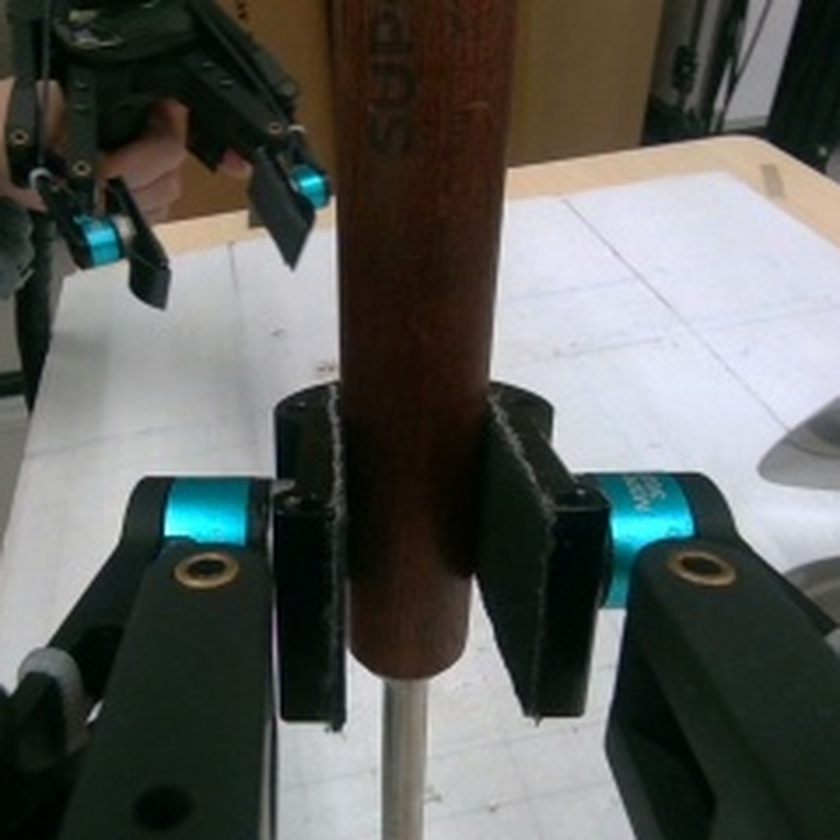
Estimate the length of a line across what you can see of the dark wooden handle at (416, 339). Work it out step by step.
Actual size ~ 1.6 cm
Edges: (341, 339), (488, 339)
Size in pixels = 488 - 341 = 147 px
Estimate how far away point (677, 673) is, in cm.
6.1
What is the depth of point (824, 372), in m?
0.389
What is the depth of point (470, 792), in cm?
24.7
